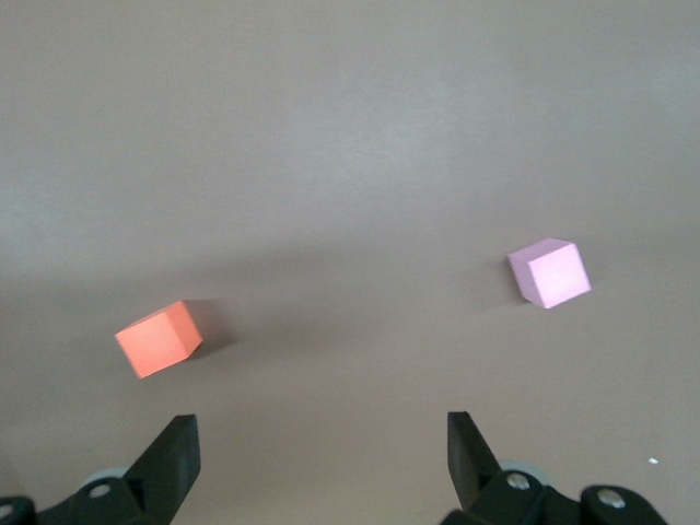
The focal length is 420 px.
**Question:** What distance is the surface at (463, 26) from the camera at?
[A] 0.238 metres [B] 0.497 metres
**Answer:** [B]

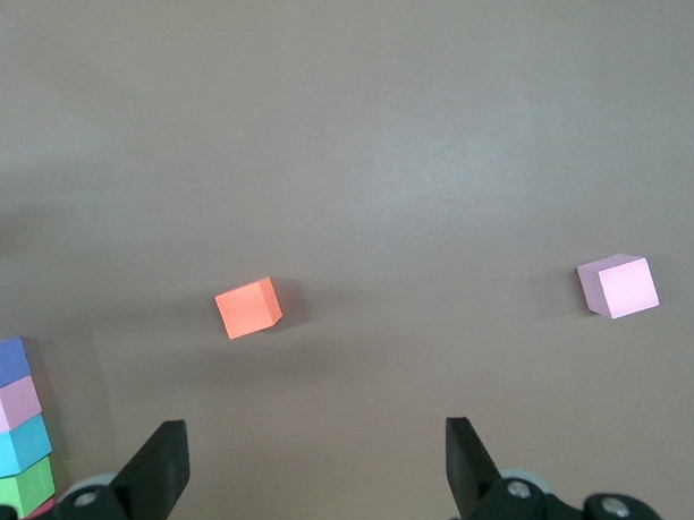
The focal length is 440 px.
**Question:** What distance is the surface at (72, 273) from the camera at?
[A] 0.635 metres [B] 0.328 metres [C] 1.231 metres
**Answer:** [A]

